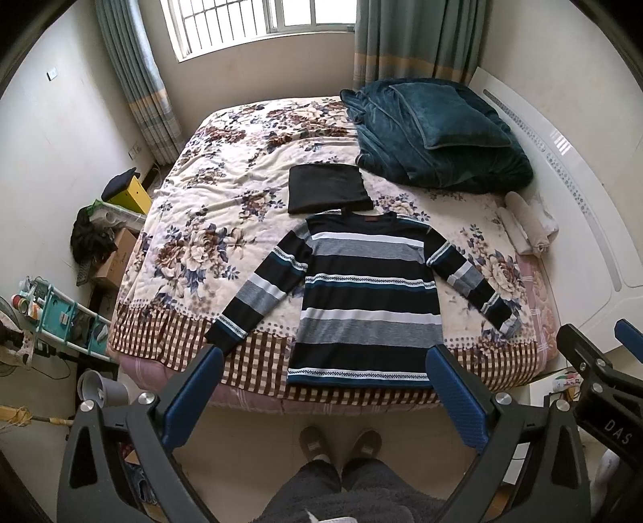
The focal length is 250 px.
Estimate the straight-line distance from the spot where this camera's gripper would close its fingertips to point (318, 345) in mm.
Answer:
529

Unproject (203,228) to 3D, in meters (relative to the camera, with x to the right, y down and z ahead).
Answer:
(-0.453, -0.161, 0.837)

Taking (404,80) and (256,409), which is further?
(404,80)

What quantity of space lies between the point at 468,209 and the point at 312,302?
0.745 metres

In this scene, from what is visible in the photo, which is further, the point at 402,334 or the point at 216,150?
the point at 216,150

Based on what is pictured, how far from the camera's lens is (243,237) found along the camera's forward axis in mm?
813

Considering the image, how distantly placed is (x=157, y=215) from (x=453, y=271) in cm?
122.3

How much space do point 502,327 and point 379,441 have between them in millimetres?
675

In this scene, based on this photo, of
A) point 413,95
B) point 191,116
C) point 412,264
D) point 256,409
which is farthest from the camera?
point 191,116

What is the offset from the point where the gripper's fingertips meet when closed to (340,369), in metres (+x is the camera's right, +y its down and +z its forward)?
(0.042, 0.216, 0.472)

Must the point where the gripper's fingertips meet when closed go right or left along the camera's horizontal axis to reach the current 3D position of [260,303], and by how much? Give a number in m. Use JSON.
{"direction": "left", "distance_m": 0.184}

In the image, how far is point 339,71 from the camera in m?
1.322

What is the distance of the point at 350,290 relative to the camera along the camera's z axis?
0.709m

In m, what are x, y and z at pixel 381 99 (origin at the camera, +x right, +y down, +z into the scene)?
(0.290, -0.875, 1.007)

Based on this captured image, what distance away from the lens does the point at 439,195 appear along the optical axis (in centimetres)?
91.0

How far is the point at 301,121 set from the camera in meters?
1.153

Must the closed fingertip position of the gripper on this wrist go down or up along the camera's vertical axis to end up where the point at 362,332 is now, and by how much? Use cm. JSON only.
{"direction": "down", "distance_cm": 12.8}

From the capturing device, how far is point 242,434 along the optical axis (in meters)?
0.890

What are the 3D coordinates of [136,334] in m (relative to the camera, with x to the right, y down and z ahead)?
(-0.639, 0.211, 0.640)

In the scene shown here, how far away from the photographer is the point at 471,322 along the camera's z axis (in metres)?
0.659

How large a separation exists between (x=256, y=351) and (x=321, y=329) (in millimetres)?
186

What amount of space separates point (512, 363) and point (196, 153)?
1.693 m

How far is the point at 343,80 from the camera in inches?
54.43

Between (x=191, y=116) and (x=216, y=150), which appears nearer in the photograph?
(x=216, y=150)

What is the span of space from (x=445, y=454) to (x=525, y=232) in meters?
1.049

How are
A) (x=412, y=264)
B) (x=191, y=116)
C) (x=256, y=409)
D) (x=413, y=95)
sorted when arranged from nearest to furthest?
(x=256, y=409) → (x=412, y=264) → (x=413, y=95) → (x=191, y=116)

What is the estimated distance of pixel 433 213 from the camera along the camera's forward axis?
863 mm
